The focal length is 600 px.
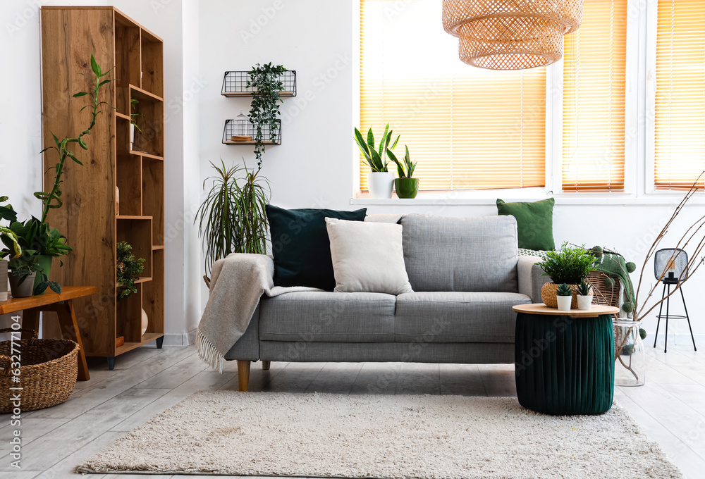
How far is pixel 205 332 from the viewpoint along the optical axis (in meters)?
2.74

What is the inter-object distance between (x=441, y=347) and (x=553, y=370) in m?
0.53

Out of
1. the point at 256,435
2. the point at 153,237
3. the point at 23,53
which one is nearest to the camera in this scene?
the point at 256,435

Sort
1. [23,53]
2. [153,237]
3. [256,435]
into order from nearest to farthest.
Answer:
1. [256,435]
2. [23,53]
3. [153,237]

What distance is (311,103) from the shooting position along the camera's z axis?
4348mm

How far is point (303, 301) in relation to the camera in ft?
9.03

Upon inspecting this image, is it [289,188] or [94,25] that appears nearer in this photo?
[94,25]

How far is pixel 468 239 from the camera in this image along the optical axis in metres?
3.26

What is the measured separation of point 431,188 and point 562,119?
3.51 ft

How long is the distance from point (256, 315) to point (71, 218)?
1.32 meters

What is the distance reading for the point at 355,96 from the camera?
450 cm

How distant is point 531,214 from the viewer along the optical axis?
3.97 metres

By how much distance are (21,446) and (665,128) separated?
426 centimetres

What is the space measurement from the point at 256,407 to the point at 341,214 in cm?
123

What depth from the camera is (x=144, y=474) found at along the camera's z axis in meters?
1.81

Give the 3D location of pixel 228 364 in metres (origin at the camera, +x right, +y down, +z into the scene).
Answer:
(-0.72, 0.72, 3.45)

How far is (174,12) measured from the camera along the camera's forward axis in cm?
400

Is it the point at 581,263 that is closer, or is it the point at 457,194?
the point at 581,263

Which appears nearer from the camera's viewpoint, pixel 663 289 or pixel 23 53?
pixel 23 53

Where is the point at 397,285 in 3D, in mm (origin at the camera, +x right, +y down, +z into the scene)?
(226, 229, 2963)

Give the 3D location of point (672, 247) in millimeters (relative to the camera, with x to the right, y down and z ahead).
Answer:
(2184, 55, 4070)

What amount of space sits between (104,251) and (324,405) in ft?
5.22

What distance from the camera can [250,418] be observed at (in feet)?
7.61
